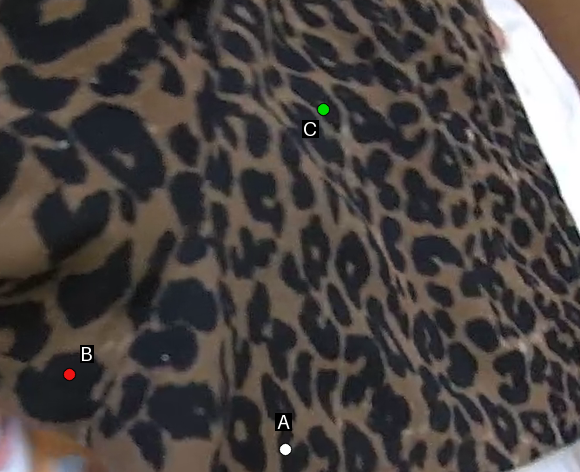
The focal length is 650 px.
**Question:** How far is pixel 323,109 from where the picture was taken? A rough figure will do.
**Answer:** 275 mm

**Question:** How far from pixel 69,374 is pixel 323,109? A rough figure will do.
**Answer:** 168 mm

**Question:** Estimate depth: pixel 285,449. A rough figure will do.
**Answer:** 200 mm

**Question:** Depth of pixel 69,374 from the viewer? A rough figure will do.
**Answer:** 149 mm

